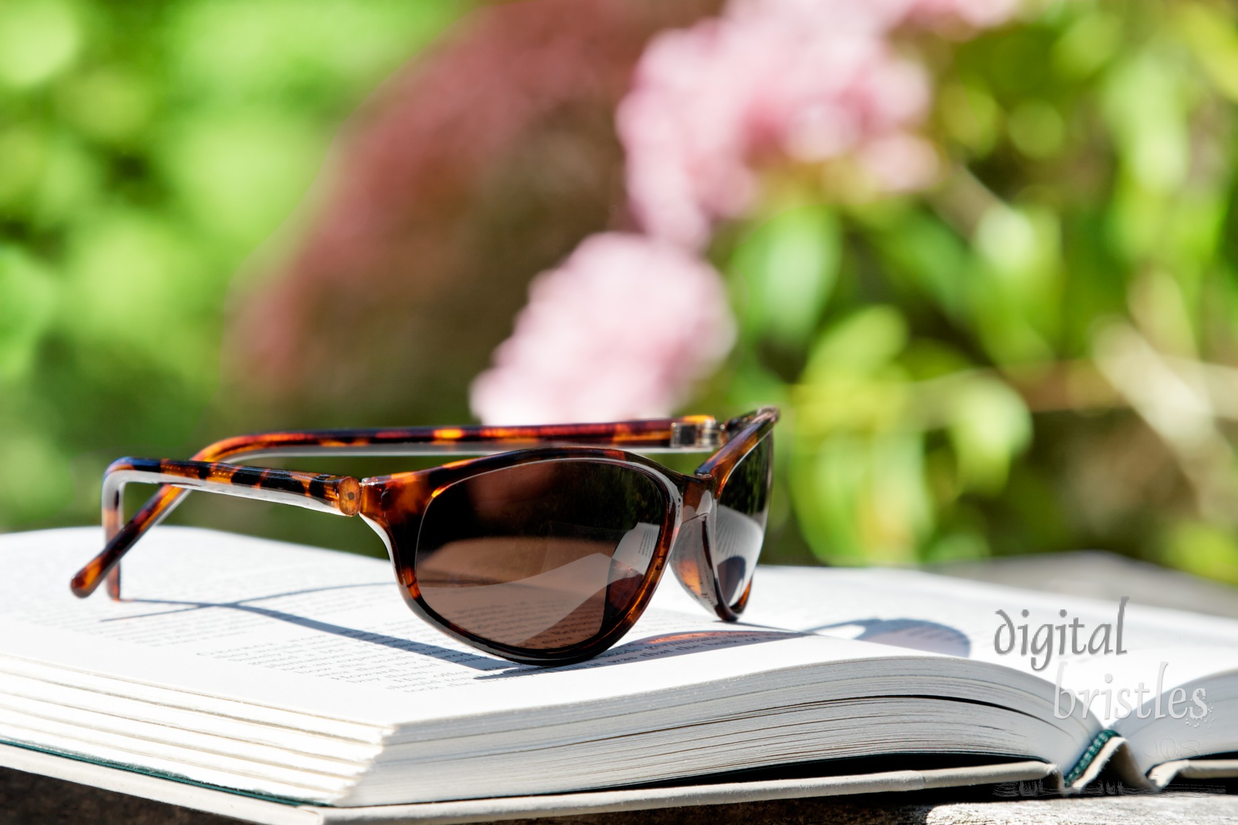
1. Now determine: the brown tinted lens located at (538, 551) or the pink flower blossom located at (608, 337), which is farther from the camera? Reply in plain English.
I think the pink flower blossom.
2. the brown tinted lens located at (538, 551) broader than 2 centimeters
yes
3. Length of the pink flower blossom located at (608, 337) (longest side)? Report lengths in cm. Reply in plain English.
10.8 centimeters, roughly.
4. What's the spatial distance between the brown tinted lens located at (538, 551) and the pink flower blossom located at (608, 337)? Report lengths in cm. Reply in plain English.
roughly 29.8 centimeters
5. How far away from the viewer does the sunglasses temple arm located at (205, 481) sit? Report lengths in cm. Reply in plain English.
That's 38.2 centimeters.
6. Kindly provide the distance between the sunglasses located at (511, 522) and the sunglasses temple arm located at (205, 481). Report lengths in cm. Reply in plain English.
Close to 7.4 centimeters.
